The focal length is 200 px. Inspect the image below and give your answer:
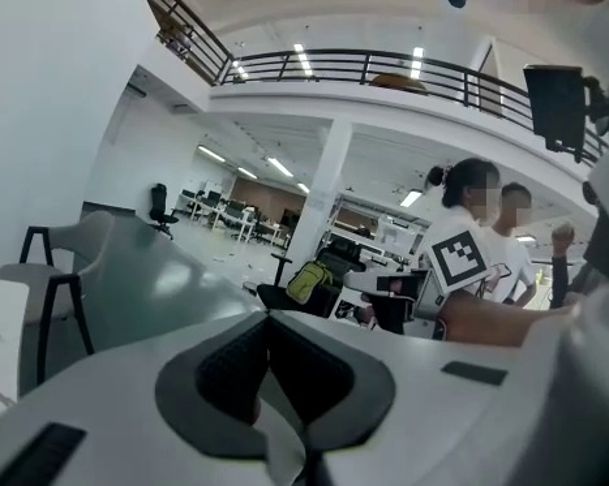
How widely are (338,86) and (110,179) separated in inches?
164.89

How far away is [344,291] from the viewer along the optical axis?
160.4 centimetres

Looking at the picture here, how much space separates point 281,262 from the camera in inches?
70.54

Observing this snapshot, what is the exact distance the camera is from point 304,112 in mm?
2147

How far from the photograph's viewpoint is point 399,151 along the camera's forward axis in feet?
9.031

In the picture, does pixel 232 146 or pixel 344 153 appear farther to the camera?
pixel 232 146

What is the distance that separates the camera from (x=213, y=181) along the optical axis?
17.509 ft

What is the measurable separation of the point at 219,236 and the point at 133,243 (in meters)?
3.478

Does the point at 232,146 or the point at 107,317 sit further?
the point at 232,146

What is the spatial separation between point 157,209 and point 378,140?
14.756 ft

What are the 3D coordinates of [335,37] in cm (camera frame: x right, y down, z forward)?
(100.4, -465.5, 316.0)

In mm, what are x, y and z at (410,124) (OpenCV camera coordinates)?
(1201, -1223, 1842)

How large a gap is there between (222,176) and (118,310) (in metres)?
5.055

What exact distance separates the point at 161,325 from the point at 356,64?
3.950 m

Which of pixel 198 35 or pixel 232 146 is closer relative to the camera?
pixel 198 35

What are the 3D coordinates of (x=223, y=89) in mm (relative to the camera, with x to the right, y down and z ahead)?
(-1225, -2497, 2407)

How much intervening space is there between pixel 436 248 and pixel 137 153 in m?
4.598

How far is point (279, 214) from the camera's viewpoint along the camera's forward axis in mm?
5486

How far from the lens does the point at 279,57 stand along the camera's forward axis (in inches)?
99.81

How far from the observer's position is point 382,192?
13.912 feet

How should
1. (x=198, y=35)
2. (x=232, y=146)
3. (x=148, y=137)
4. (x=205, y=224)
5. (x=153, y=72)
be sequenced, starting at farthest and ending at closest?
1. (x=205, y=224)
2. (x=232, y=146)
3. (x=148, y=137)
4. (x=198, y=35)
5. (x=153, y=72)

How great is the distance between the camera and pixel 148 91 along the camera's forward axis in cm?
232.7

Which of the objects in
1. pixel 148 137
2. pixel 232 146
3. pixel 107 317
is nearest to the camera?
pixel 107 317
